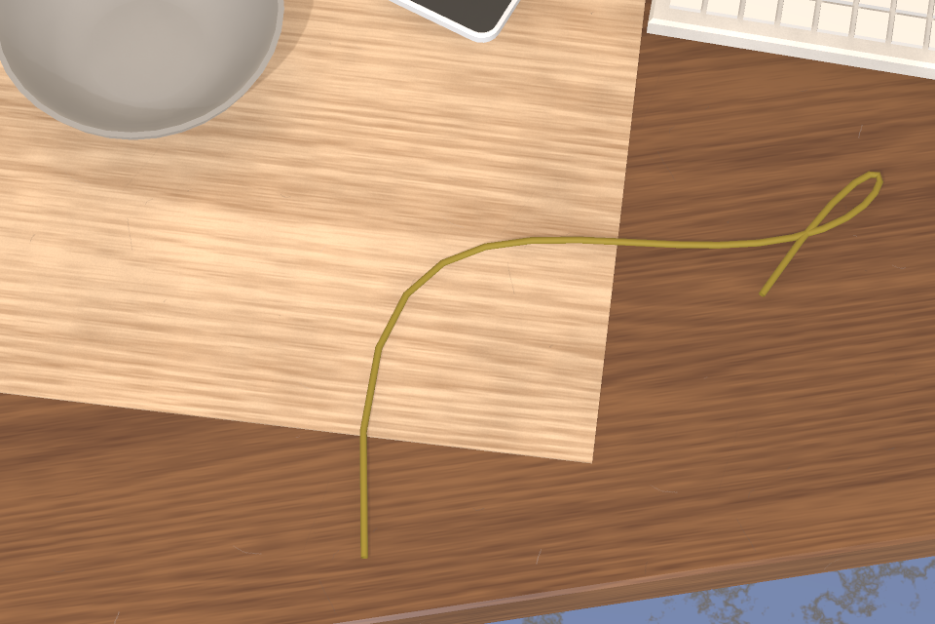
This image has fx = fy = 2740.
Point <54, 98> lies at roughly 4.5 feet from the camera.
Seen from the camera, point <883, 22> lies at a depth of 4.6 feet.
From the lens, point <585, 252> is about 4.5 feet away.
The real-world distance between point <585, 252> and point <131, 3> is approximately 0.9 feet.
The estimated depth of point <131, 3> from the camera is 4.6 feet.
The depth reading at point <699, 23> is 4.6 feet.
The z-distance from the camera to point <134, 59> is 4.6 feet.
